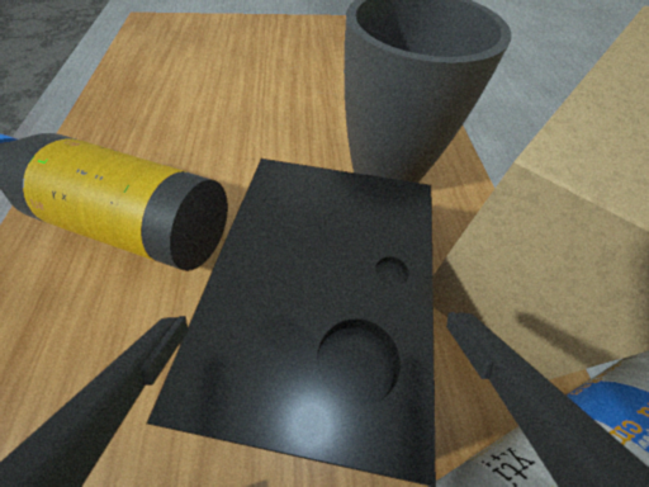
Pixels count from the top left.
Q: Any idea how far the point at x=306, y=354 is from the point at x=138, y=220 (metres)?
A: 0.098
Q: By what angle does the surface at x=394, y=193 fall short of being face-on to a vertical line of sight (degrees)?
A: 0
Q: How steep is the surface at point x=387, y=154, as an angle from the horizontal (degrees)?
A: 80
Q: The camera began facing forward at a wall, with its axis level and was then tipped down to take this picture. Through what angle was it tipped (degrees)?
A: 57
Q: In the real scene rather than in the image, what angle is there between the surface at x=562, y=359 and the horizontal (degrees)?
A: 90
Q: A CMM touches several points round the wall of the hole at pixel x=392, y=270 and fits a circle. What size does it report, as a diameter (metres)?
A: 0.013
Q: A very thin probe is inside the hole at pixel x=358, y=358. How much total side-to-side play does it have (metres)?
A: 0.028
